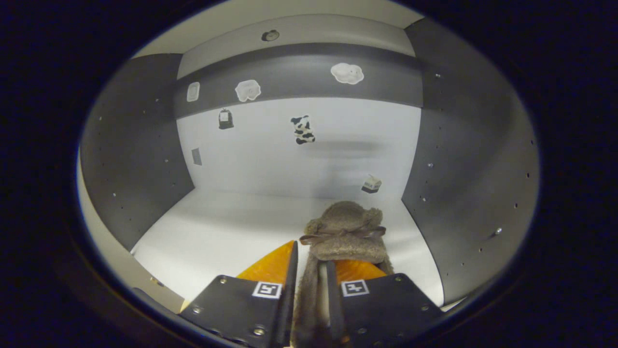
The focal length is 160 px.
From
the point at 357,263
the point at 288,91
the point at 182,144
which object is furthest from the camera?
the point at 182,144

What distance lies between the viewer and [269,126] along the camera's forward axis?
0.232 meters

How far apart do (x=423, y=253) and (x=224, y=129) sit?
39.4 cm

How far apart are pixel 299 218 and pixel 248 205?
0.342 ft

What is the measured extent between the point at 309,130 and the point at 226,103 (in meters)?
0.161

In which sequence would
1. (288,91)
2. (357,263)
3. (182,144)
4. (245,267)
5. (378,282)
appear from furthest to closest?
(182,144) > (288,91) > (245,267) > (357,263) > (378,282)

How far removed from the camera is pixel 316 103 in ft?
0.679

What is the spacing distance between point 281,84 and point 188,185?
0.336m

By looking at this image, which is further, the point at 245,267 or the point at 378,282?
the point at 245,267

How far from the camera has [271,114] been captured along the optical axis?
0.728 ft

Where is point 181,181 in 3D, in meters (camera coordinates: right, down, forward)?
(-0.305, 0.010, 0.276)

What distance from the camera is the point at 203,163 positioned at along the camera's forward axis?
28.3 centimetres

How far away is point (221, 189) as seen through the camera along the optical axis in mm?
313

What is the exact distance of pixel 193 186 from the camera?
1.047ft

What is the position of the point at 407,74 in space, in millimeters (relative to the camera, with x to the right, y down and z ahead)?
(157, -188, 158)

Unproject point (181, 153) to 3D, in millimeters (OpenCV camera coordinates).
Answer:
(-303, -64, 271)

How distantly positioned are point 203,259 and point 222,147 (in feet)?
0.740

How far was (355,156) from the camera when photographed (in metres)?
0.244

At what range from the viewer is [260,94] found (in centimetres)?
20.5

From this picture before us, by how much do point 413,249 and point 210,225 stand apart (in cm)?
32.1

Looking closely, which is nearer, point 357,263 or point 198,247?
point 357,263

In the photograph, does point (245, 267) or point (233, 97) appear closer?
point (245, 267)

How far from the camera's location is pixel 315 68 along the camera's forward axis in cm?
17.8
